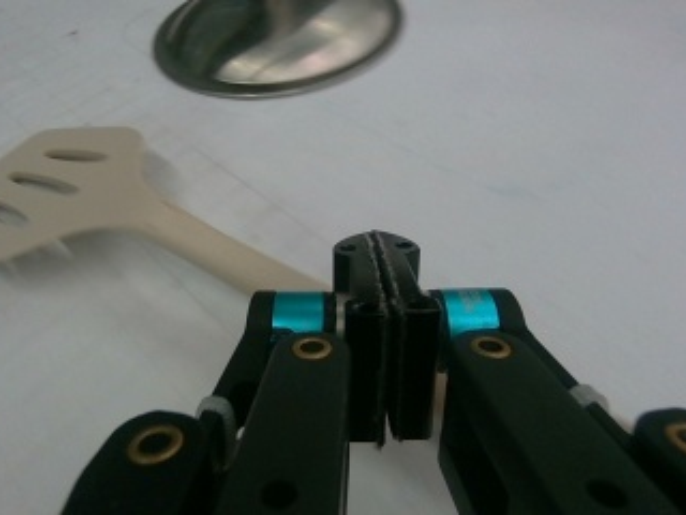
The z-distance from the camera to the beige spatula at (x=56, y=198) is nineteen centimetres.
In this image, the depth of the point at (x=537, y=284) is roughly sixteen centimetres.
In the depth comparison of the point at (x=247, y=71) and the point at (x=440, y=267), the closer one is the point at (x=440, y=267).
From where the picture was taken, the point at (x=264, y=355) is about seven centimetres away.
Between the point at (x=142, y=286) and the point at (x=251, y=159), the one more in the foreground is the point at (x=142, y=286).
